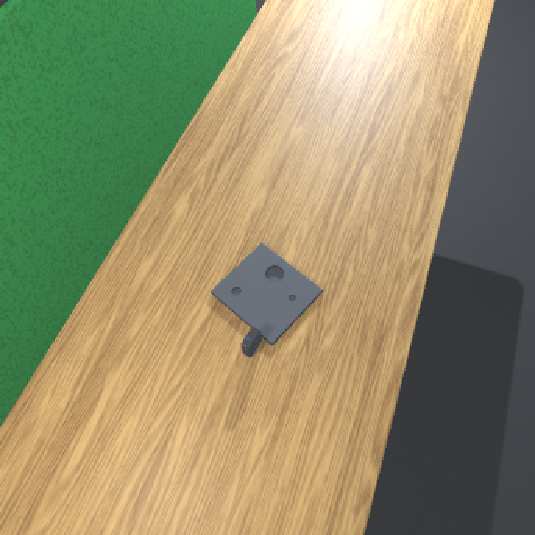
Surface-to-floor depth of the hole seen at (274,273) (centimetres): 0.9
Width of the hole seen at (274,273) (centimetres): 3.4
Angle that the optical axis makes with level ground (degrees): 62
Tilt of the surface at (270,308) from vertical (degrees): 90
